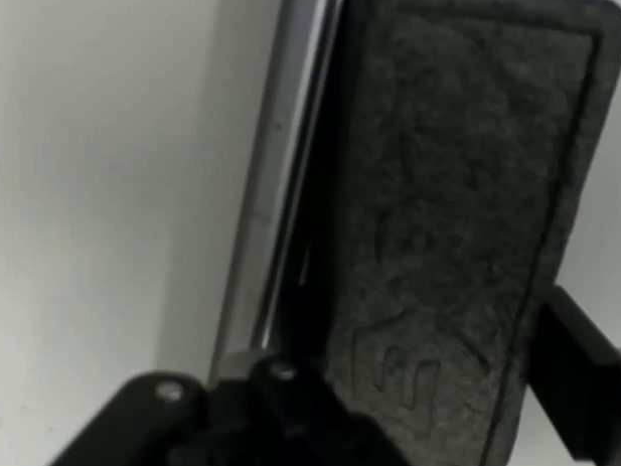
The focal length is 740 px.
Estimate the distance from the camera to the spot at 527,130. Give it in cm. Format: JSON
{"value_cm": 14.5}
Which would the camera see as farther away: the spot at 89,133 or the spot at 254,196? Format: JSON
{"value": "spot at 89,133"}
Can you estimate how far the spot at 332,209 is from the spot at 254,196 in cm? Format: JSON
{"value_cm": 1.6}
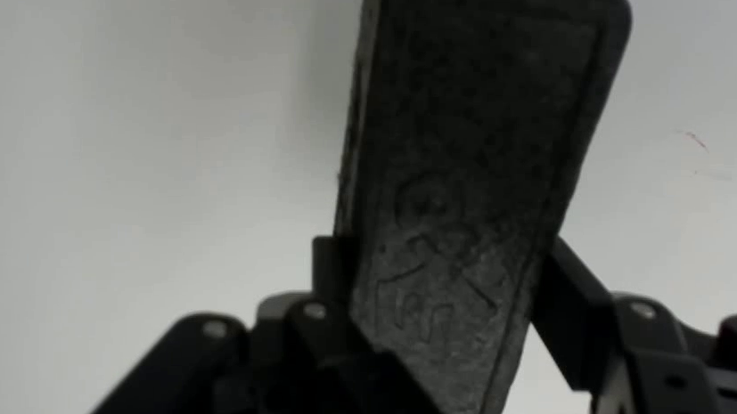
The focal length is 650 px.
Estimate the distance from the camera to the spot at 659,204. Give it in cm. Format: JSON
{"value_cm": 25.4}
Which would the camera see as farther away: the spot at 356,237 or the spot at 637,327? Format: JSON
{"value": "spot at 356,237"}
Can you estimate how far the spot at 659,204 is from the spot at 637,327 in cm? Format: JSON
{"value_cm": 14.5}
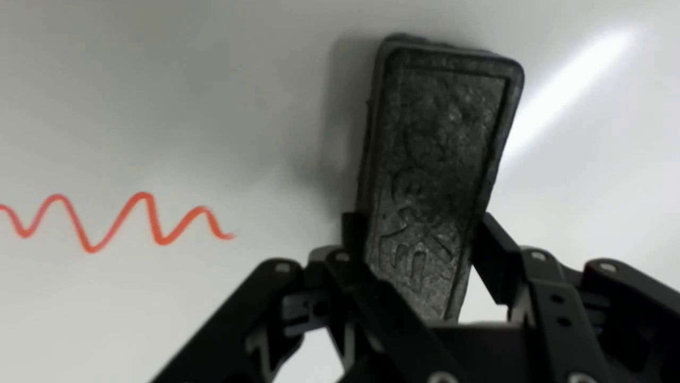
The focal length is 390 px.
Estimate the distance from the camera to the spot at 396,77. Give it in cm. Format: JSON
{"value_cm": 13.2}
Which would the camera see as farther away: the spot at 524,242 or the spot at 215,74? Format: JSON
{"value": "spot at 524,242"}
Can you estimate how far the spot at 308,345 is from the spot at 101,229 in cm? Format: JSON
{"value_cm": 12.2}
